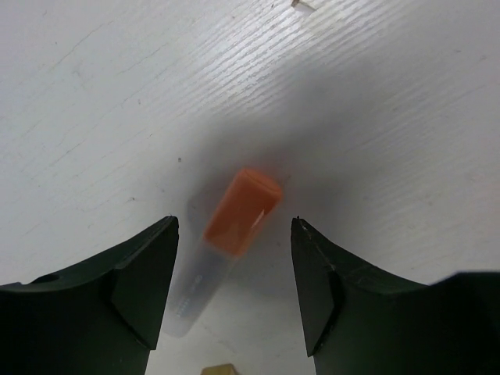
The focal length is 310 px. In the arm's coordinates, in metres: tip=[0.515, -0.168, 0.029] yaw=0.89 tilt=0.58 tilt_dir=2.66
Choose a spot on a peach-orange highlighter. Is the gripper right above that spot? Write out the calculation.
Peach-orange highlighter: pixel (252, 195)
Going straight down, the gripper lands at: (233, 224)
Error right in the image ≈ 0.009 m
Error up in the image ≈ 0.015 m
Image right, in the arm's axes = (cos(yaw), sin(yaw)) = (cos(0.89), sin(0.89)) = (0.629, 0.777)
Image up, in the arm's axes = (-sin(yaw), cos(yaw)) = (-0.777, 0.629)
Move = error right × image right + error up × image up = 0.009 × (0.629, 0.777) + 0.015 × (-0.777, 0.629) = (-0.006, 0.016) m
Target = tip + move = (0.515, -0.168) + (-0.006, 0.016) = (0.509, -0.152) m
Length of the move = √((-0.006)² + 0.016²) = 0.017 m
Lined up (within 0.02 m)? 0.017 < 0.02, so yes
